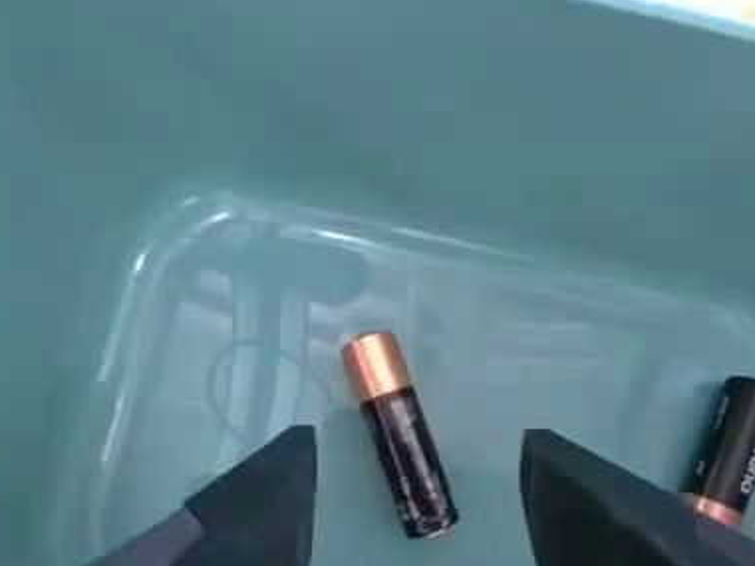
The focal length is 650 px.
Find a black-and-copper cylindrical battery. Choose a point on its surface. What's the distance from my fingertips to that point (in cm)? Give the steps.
Where the fingertips would meet: pixel (425, 460), depth ≈ 11.0 cm
Black-and-copper cylindrical battery: pixel (374, 364), depth ≈ 14.9 cm
Ahead = object depth − fingertip depth = 14.9 − 11.0 = 3.9 cm
Right of the fingertips ≈ -0.8 cm
Down from the fingertips ≈ -1.5 cm
Straight-line distance = √(ahead² + right² + down²) = √(3.9² + (-0.8)² + (-1.5)²) = 4.3 cm
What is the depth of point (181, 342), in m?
0.158
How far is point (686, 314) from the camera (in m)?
0.163
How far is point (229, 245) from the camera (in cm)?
16.1
